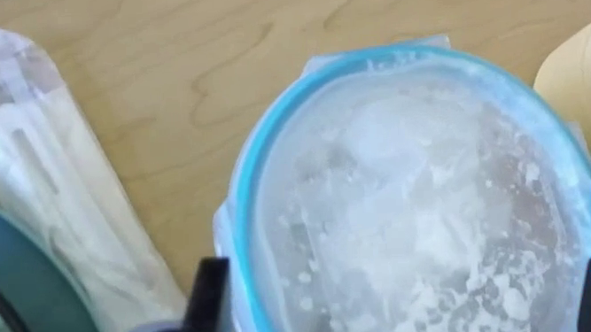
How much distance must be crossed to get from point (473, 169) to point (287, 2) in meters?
0.147

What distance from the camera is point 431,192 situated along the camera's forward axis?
27.2 cm

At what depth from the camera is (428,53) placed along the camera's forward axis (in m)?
0.278

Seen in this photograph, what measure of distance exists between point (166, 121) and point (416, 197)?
0.134m

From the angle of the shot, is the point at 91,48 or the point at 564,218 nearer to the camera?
the point at 564,218

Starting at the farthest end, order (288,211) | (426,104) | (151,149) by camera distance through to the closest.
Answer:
(151,149)
(426,104)
(288,211)

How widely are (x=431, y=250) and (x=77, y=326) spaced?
0.509 feet

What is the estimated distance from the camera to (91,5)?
1.099 ft

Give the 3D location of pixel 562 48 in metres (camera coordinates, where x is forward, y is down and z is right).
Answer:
(0.374, -0.066, 0.150)

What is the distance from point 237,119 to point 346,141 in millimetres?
89

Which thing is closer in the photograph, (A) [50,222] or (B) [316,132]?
(B) [316,132]

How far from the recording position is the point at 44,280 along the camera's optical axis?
280mm

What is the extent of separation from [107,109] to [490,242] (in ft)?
0.629

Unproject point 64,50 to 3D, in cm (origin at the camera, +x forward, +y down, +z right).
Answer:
(32.7, -5.8, -11.5)

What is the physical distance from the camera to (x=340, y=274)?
0.252 m

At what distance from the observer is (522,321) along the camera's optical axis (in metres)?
0.264

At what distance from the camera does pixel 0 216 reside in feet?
0.919

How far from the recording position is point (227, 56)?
1.134ft

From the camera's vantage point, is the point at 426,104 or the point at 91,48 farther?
the point at 91,48

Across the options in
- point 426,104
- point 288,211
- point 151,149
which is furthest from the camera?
point 151,149

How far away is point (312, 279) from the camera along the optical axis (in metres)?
0.246

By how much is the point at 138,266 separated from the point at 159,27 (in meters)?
0.125

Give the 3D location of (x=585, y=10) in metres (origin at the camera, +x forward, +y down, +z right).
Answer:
(0.409, -0.095, 0.177)
